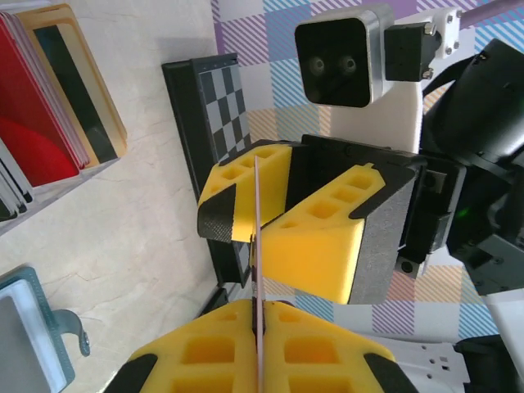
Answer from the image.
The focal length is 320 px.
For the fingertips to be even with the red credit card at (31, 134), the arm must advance 11 cm.
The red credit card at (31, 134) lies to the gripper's left.
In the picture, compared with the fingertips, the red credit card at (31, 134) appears higher.
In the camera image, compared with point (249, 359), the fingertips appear higher.
